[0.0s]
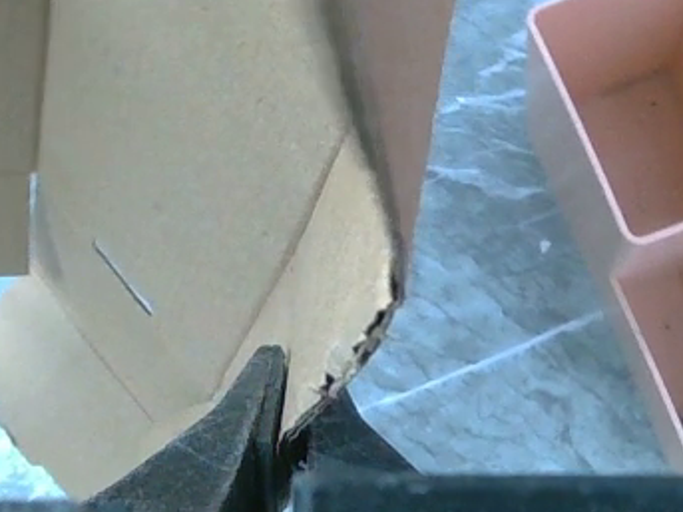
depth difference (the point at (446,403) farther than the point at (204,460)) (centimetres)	22.8
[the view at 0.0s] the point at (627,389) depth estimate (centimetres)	30.1
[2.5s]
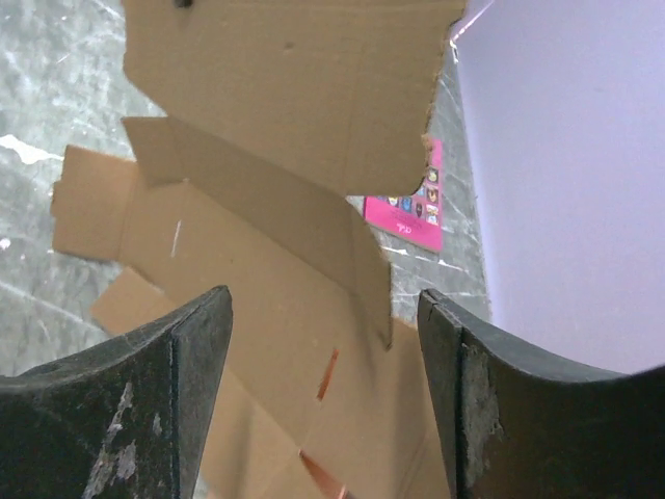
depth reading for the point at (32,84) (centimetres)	35.4
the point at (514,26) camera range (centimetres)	71.6
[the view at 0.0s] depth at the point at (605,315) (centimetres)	30.9
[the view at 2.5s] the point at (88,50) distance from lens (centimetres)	39.2
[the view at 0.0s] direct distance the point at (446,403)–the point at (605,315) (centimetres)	7.2
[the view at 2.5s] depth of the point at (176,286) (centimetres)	28.7
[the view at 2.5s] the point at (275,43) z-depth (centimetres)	16.8
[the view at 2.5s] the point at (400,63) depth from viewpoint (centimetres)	12.0
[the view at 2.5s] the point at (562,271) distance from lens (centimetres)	54.3
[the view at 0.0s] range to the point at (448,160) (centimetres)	33.8
